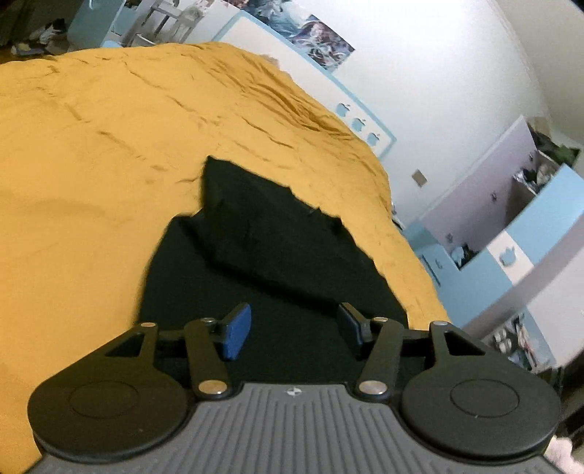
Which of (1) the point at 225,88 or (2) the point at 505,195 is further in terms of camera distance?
(2) the point at 505,195

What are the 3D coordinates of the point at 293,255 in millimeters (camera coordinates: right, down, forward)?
(-2, 17, 404)

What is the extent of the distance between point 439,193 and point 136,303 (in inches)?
95.23

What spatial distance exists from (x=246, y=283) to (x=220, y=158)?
10.23 inches

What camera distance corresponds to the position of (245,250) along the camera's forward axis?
0.33 meters

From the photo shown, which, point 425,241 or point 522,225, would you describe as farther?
point 425,241

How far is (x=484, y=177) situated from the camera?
5.360 ft

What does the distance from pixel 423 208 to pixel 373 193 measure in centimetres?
95.0

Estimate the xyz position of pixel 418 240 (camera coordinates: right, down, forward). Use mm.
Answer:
(1037, -27, 2124)

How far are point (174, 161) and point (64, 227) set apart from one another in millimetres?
238

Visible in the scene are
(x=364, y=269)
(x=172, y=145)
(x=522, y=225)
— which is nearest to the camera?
(x=172, y=145)

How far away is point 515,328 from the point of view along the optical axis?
1.41m

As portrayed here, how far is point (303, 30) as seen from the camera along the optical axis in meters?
1.38

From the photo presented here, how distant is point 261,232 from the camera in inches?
15.24

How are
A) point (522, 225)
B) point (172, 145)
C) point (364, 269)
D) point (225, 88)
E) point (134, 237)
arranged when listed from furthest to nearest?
point (522, 225) > point (225, 88) > point (364, 269) > point (172, 145) > point (134, 237)

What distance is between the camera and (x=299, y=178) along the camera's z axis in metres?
0.76

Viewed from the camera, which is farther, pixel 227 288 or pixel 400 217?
pixel 400 217

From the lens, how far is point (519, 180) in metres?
1.55

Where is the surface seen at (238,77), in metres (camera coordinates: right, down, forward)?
(-0.282, -0.837, 1.163)

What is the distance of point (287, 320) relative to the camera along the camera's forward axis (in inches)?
11.99

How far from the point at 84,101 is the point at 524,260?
2.10 m

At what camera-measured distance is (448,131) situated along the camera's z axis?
1772mm

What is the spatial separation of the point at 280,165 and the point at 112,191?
1.772 ft
